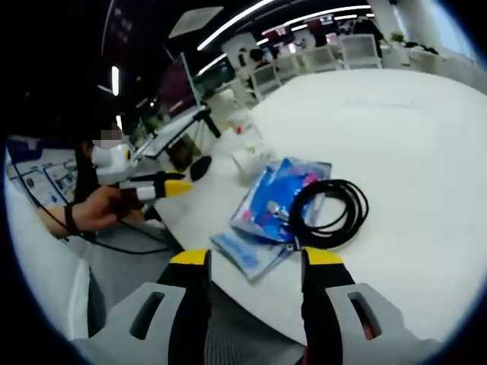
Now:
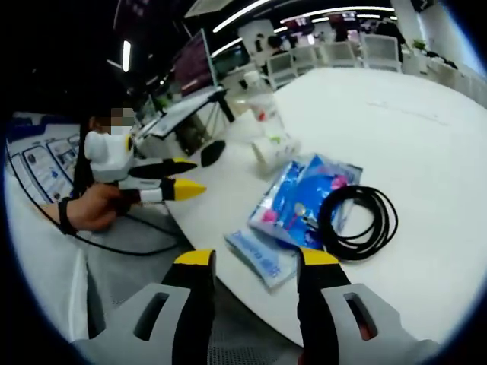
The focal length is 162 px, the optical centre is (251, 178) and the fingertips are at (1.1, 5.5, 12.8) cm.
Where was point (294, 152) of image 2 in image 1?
[269, 158]
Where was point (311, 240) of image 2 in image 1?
[285, 233]
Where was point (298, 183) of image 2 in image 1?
[270, 184]
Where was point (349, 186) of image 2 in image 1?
[320, 182]
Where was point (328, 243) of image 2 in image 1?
[300, 234]
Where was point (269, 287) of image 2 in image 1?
[249, 279]
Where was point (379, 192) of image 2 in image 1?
[350, 183]
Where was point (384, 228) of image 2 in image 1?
[357, 216]
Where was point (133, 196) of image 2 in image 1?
[131, 198]
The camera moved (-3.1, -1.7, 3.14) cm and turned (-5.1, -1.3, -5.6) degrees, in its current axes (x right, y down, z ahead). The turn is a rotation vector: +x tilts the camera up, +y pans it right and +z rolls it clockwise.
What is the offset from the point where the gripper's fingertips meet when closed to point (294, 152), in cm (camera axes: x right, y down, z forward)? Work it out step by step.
In image 1: (269, 158)
Lens distortion: too large to triangulate
Depth: about 29.7 cm
Right of the camera: about 8.1 cm
Down from the camera: about -4.9 cm
From the fingertips = (right, down, depth) - fingertips = (8.1, -4.9, 29.7) - (1.1, 5.5, 12.8) = (7.0, -10.4, 16.9) cm
Between the fingers? no
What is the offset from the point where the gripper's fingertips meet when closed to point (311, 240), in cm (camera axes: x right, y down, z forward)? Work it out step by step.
In image 1: (285, 233)
Lens distortion: too large to triangulate
Depth: about 17.8 cm
Right of the camera: about 7.4 cm
Down from the camera: about 7.7 cm
From the fingertips = (right, down, depth) - fingertips = (7.4, 7.7, 17.8) - (1.1, 5.5, 12.8) = (6.3, 2.2, 5.0) cm
Between the fingers? no
